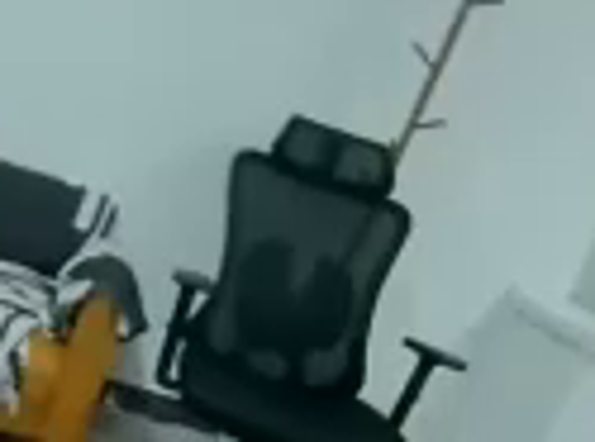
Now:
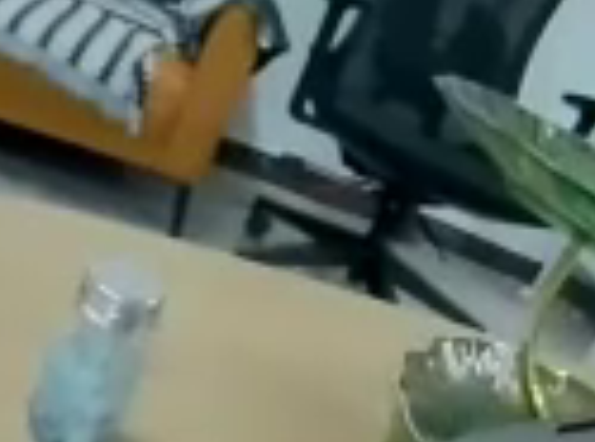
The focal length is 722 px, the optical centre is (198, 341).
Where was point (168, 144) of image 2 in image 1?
[48, 419]
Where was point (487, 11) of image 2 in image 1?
[335, 263]
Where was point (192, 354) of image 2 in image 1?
out of view
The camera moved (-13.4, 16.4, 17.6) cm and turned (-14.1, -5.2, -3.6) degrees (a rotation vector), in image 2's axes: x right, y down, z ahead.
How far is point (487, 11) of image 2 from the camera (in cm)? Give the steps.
Match in image 1: (335, 263)
Lens distortion: too large to triangulate
Estimated depth ≈ 161.4 cm
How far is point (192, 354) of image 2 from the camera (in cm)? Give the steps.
Match in image 1: out of view, so can't triangulate
Estimated depth ≈ 39.0 cm
